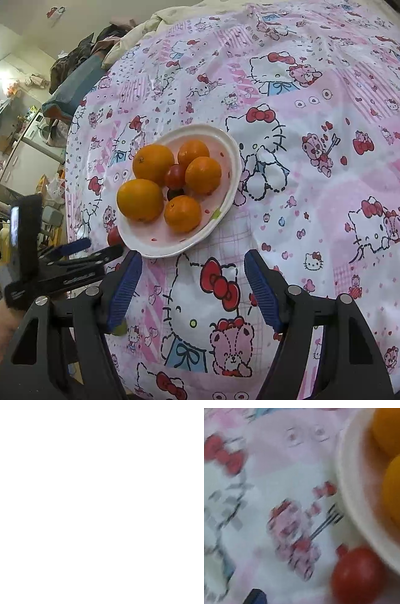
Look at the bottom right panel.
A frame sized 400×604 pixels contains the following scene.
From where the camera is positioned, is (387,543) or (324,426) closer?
(387,543)

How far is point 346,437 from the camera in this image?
15.6cm

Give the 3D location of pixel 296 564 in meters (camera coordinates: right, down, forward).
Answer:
(-0.004, 0.038, 0.139)

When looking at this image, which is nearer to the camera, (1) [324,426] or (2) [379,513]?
(2) [379,513]

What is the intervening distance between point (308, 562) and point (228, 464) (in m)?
0.099

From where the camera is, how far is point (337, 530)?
0.477ft

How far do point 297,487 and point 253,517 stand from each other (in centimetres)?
3.7

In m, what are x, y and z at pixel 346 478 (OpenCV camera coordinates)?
(0.028, -0.018, 0.140)

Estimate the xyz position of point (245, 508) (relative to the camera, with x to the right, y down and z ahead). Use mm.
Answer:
(-40, 1, 152)

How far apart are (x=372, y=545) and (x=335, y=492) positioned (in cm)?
5.2

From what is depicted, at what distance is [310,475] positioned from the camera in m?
0.158

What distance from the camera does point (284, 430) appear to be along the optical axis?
17.4 centimetres

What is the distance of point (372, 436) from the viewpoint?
0.525 ft

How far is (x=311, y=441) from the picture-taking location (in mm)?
168

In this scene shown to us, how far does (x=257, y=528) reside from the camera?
0.147m

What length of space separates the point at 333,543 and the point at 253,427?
0.398ft

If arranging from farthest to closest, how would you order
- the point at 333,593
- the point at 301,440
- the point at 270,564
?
the point at 301,440 → the point at 270,564 → the point at 333,593

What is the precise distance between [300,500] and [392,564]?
0.075m

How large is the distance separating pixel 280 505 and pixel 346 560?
0.061m

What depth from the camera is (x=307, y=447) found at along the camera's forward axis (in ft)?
0.544

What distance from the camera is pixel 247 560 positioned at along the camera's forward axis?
0.139 metres

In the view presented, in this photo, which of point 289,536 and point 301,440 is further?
point 301,440

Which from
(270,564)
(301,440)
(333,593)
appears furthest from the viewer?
(301,440)
